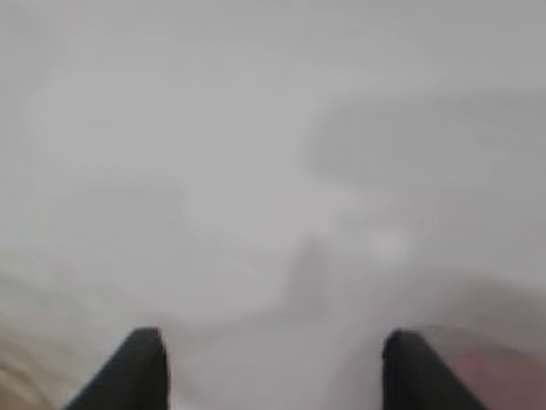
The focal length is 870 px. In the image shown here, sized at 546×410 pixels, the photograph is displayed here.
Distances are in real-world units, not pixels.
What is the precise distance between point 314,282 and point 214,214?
0.038m

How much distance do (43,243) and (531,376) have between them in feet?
0.517

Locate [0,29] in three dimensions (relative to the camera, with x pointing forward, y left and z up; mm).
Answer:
(297, 93, 60)

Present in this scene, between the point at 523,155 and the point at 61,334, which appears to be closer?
the point at 523,155

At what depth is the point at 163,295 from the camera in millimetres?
277

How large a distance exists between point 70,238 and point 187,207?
4.1 centimetres

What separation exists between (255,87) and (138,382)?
18.1cm

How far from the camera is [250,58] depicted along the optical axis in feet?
0.902

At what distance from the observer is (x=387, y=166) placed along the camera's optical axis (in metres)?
0.263

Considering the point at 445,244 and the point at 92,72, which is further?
the point at 92,72

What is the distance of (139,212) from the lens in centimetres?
28.0

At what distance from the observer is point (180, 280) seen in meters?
0.276

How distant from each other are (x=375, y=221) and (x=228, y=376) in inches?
2.60

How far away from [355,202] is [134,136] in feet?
0.248

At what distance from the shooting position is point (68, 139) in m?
0.288

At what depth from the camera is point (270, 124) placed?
272 mm

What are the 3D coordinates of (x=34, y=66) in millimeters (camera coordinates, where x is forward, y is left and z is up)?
(293, 80, 47)

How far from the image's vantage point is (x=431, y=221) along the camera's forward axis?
10.18 inches

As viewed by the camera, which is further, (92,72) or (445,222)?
(92,72)

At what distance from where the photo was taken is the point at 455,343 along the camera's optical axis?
0.836 ft

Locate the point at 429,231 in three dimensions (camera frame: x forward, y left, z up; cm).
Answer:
(25.9, -4.7, -0.8)
